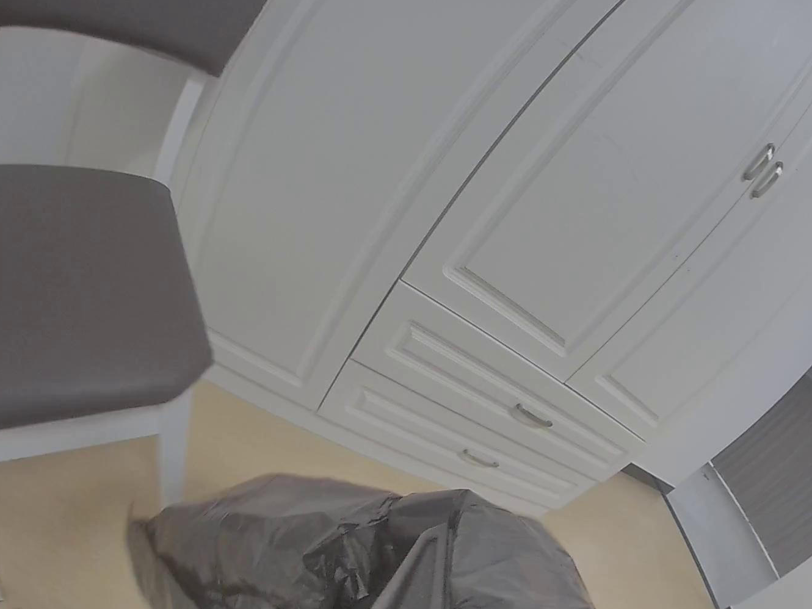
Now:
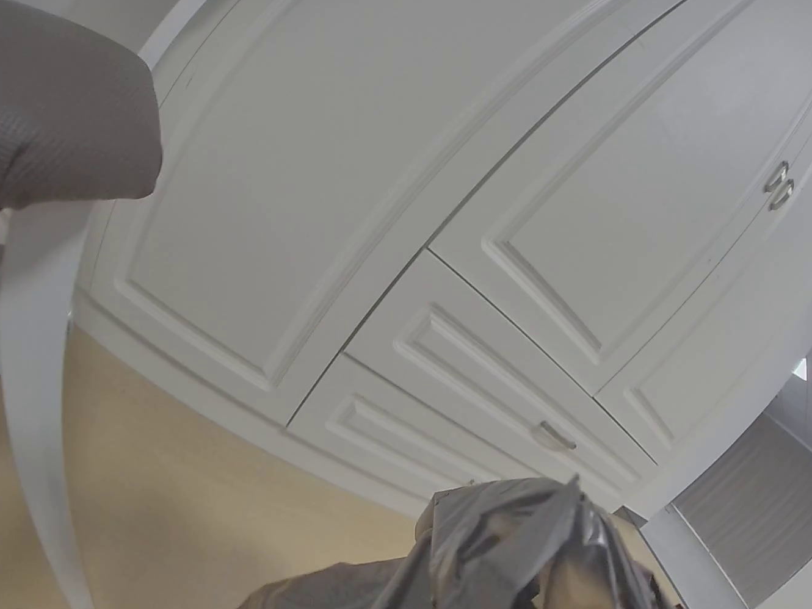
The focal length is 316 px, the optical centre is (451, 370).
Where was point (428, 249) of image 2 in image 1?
[402, 279]
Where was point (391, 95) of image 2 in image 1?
[352, 165]
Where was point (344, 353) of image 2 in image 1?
[351, 358]
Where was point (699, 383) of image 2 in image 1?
[680, 368]
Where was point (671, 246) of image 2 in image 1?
[628, 249]
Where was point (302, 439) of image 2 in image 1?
[330, 420]
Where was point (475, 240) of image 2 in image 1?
[438, 267]
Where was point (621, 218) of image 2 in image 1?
[570, 232]
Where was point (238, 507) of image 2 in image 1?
[284, 471]
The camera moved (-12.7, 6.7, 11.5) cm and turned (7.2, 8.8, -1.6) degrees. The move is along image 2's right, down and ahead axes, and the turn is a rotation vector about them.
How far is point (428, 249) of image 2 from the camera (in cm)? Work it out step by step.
Match in image 1: (402, 279)
Lens distortion: small
Corrected for the turn = (402, 279) rotated by (-7.2, -8.8, 1.6) degrees = (355, 316)
Disparity in x = 355 − 428 = -73 px
Pixels from centre = 355 − 451 = -96 px
Depth = (focal length × move right − pixels from centre × move ahead) / disparity = (316 × (-12.7) − (-96) × 11.5) / (-73) = (-4013.2 − (-1104)) / (-73) = -2909.2 / (-73) = 39.9 cm
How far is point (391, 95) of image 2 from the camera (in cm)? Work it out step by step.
Match in image 1: (352, 165)
Lens distortion: too large to triangulate
Estimated depth ≈ 28.9 cm
